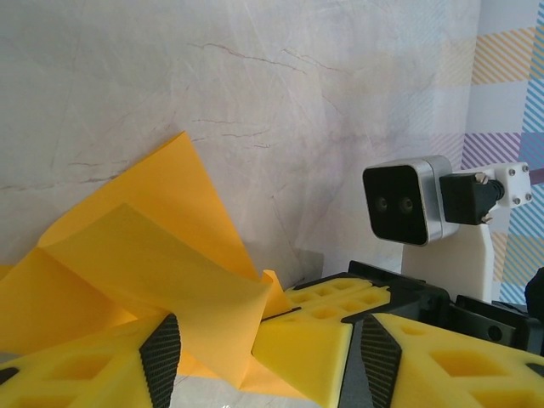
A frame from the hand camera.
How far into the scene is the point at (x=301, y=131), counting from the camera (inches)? about 6.7 in
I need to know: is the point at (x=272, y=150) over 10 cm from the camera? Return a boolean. true
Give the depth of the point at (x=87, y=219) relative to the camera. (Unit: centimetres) about 8.8 cm
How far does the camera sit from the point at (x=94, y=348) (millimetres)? about 70 mm
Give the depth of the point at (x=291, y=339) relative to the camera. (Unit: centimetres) about 13.1 cm
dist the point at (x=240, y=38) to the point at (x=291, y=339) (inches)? about 4.7 in
